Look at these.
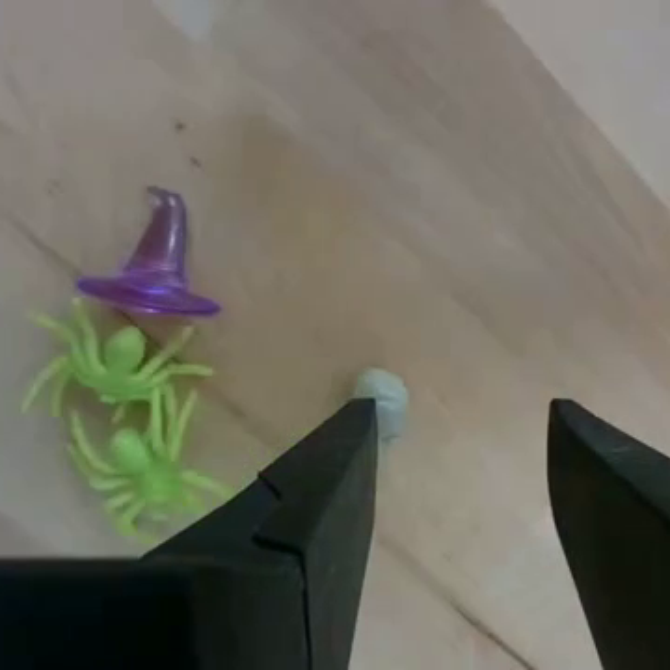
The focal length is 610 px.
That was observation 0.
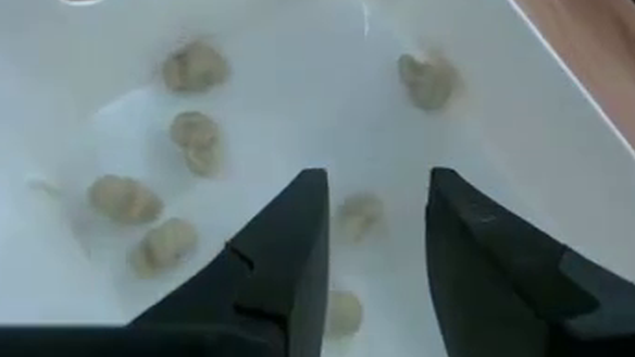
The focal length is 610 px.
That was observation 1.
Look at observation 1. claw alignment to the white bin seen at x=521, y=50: Right 39 millimeters, up 13 millimeters.
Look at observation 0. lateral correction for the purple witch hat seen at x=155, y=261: Left.
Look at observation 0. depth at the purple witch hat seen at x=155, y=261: 111 millimeters.
